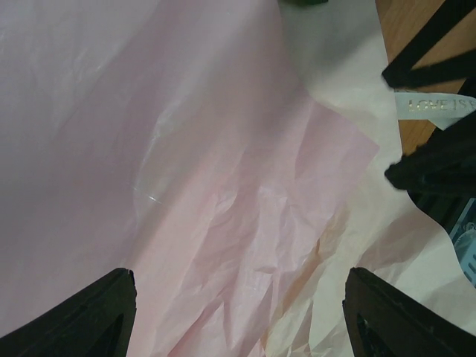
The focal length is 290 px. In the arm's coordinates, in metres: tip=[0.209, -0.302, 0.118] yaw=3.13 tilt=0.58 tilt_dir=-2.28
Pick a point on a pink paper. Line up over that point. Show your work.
Pink paper: pixel (197, 172)
Where the gripper would land: (177, 231)
Gap right in the image: about 0.014 m
Gap up in the image: about 0.039 m
Image right, in the arm's axes = (cos(yaw), sin(yaw)) = (cos(3.13), sin(3.13)) = (-1.000, 0.012)
Image up, in the arm's axes = (-sin(yaw), cos(yaw)) = (-0.012, -1.000)
Move = gap right * image right + gap up * image up = 0.014 * (-1.000, 0.012) + 0.039 * (-0.012, -1.000) = (-0.014, -0.039) m
New position = tip + move = (0.209, -0.302) + (-0.014, -0.039) = (0.195, -0.341) m
Distance to move = sqrt((-0.014)^2 + (-0.039)^2) = 0.041 m
Lined up before moving (within 0.02 m)? 0.041 >= 0.02, so no
